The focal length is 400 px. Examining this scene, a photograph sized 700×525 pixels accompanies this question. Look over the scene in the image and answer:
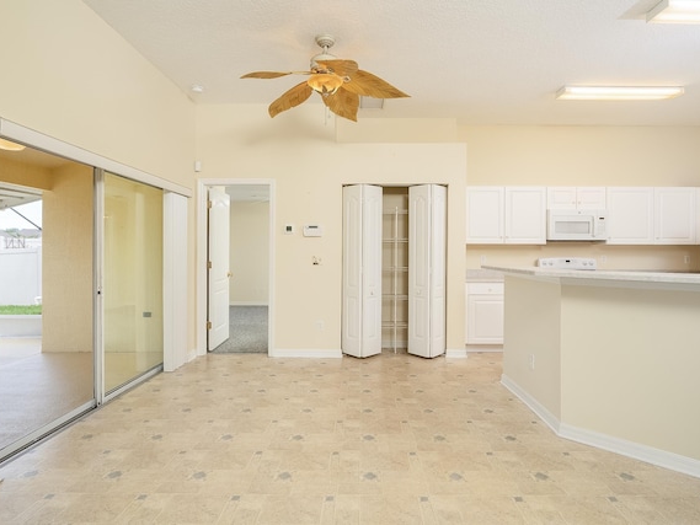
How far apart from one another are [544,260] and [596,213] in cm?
88

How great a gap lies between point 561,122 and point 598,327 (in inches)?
153

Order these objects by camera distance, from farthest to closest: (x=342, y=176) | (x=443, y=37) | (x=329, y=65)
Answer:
1. (x=342, y=176)
2. (x=443, y=37)
3. (x=329, y=65)

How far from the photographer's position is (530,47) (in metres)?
3.48

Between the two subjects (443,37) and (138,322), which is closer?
(443,37)

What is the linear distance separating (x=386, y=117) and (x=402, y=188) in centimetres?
98

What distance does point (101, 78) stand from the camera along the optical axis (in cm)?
318

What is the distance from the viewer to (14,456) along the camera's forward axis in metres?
2.50

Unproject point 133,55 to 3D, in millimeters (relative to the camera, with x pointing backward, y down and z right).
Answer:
(-3604, -1852, -1937)

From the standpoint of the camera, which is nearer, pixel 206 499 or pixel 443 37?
pixel 206 499

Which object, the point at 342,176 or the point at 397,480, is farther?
the point at 342,176

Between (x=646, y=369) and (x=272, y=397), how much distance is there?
9.29 ft

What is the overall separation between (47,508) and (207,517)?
82 cm

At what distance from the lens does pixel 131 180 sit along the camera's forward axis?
3.77 metres

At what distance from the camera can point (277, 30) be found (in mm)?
3293

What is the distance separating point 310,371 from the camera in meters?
4.36

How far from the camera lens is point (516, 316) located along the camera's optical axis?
3615mm

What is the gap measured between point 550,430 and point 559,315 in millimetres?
846

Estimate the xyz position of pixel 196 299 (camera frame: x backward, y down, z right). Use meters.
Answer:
(-4.96, 0.46, -1.90)

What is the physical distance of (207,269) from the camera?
16.7ft

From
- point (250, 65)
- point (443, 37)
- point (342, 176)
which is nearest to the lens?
point (443, 37)

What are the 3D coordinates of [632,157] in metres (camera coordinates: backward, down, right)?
(-5.56, -1.49, 4.04)

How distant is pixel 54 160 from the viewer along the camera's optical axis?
3096 mm
